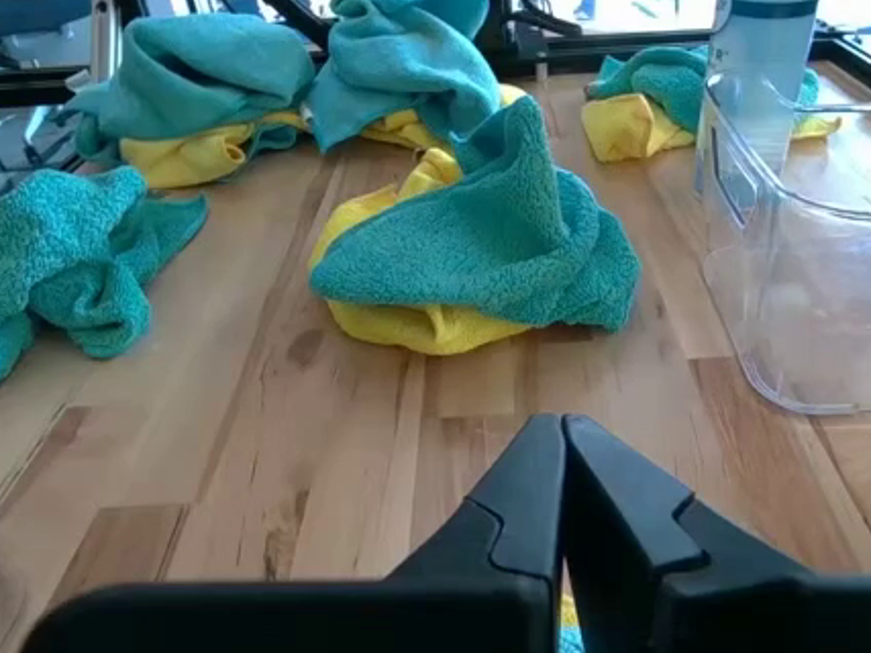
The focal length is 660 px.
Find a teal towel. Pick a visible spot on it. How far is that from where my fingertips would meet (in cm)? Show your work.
Where the fingertips would meet: at (570, 441), depth ≈ 10.9 cm
Teal towel: at (64, 249), depth ≈ 34.2 cm
Ahead = object depth - fingertip depth = 34.2 - 10.9 = 23.3 cm
Right of the fingertips ≈ -24.1 cm
Down from the fingertips ≈ -6.0 cm
Total distance = √(ahead² + right² + down²) = √(23.3² + (-24.1)² + (-6.0)²) = 34.1 cm
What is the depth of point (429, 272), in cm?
31.0
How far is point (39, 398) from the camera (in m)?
0.331
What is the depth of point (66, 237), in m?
0.344
